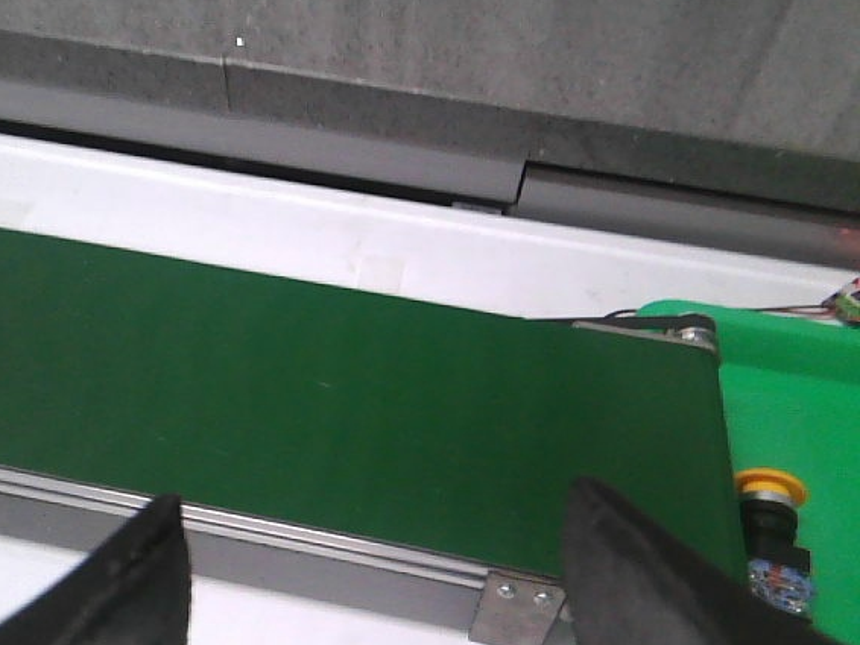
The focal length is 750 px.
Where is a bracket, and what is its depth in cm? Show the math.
Location: (517, 607)
Edge pixels: (480, 600), (554, 624)
Size in pixels = sqrt((554 - 480)^2 + (624 - 600)^2) = 78 px
True size ≈ 3.5 cm
Depth = focal length * true size / size in pixels = 750 * 3.5 / 78 = 33.7 cm
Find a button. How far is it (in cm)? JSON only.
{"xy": [772, 509], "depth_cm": 38.4}
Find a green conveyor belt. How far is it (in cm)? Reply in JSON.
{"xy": [268, 387], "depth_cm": 37.6}
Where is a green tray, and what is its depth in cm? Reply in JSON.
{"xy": [790, 387], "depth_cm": 47.8}
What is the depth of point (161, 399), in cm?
36.7
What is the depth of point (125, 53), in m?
0.537
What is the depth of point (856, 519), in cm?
41.9
